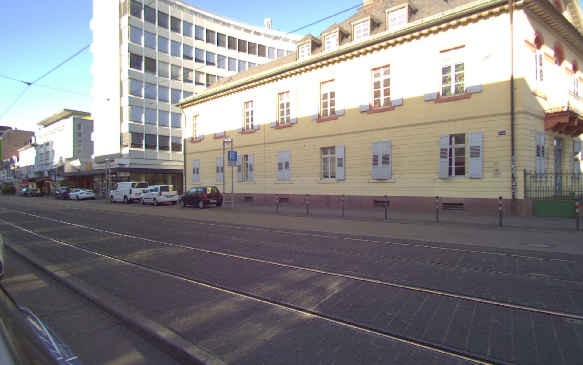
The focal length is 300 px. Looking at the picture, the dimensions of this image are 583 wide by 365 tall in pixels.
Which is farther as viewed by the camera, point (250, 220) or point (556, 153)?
point (556, 153)

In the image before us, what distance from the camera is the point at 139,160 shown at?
3825 cm

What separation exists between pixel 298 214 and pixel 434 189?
268 inches

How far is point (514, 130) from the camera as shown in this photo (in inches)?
504

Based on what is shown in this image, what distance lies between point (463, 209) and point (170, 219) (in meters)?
13.4

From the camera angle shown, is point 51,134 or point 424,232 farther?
point 51,134

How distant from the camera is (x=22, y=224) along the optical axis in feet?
39.2

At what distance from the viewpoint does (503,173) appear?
13.1 metres

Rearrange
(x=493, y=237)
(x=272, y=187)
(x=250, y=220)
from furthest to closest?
(x=272, y=187)
(x=250, y=220)
(x=493, y=237)

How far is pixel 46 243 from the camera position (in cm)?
773

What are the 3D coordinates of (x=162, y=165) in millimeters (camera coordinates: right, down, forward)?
(-16571, -2079, 40384)

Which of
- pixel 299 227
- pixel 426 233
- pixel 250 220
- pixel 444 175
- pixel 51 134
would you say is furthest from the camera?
pixel 51 134

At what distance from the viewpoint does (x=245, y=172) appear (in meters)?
23.7

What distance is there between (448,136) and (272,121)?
37.7 ft

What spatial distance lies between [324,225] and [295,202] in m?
9.13

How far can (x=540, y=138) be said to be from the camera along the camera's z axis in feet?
44.4

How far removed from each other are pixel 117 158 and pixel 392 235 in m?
39.0

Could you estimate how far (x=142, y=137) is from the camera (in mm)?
38577

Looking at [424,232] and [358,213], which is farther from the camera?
[358,213]

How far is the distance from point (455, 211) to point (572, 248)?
7.84 metres

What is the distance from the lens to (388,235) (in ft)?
28.9

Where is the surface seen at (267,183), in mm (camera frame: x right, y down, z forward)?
(-1427, 159, 22006)

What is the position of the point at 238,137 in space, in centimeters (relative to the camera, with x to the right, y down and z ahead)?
(-388, -336, 2405)
